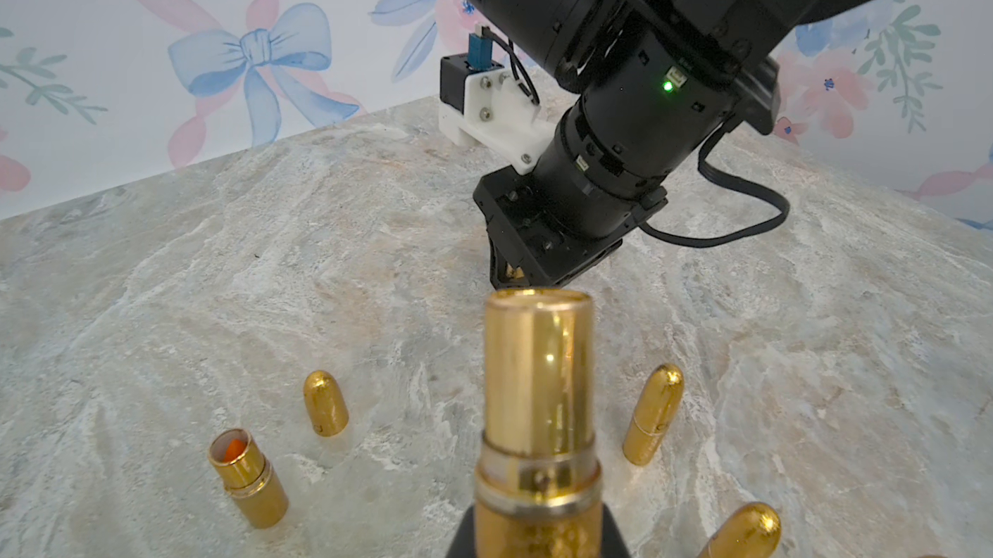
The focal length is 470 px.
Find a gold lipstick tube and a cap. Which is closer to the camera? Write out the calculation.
Gold lipstick tube: pixel (540, 490), depth ≈ 6.2 cm
Cap: pixel (741, 546), depth ≈ 19.5 cm
Compare the depths: 6.2 < 19.5
Closer to the camera: gold lipstick tube
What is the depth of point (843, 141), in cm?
58.7
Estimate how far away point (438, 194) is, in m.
0.444
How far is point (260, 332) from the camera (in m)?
0.317
